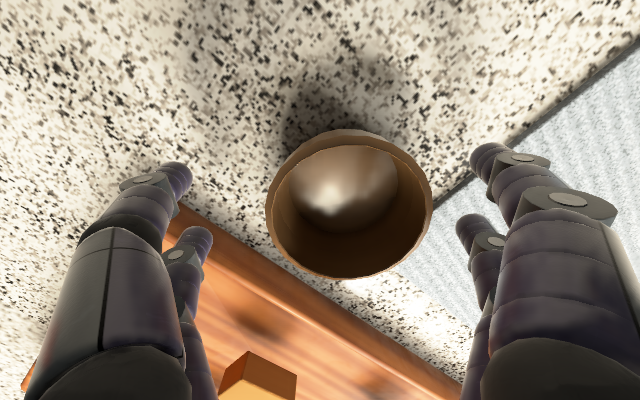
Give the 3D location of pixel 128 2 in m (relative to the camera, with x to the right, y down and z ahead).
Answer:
(-0.114, -0.117, 0.151)

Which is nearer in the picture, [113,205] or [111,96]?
[113,205]

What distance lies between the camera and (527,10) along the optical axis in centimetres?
15.0

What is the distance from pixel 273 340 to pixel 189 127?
23.3cm

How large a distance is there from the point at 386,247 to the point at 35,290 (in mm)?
353

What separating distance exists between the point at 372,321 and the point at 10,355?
44.3 cm

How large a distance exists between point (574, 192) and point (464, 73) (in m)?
0.119

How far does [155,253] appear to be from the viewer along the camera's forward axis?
0.244 feet

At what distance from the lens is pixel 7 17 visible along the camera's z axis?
155mm

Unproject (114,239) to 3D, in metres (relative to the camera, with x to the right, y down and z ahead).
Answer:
(-0.057, 0.011, 0.071)

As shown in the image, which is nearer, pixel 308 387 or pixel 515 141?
pixel 515 141

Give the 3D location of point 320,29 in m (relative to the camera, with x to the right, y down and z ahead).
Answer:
(0.000, -0.104, 0.155)

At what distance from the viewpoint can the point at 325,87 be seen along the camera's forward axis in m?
0.170

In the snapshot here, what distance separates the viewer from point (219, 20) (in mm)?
154

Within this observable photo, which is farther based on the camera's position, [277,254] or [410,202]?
[277,254]

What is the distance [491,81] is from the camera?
167 mm

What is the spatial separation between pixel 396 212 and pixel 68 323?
185 mm

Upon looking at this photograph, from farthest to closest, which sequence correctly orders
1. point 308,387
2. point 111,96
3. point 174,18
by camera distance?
point 308,387 > point 111,96 > point 174,18

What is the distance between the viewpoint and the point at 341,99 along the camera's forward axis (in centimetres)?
17.4

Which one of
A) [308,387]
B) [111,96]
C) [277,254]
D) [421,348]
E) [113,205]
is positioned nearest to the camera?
[113,205]

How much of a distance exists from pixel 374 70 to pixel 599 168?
18.0 cm

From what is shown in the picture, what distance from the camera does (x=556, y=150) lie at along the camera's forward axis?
0.180 m

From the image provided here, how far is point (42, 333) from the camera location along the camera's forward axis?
0.292m
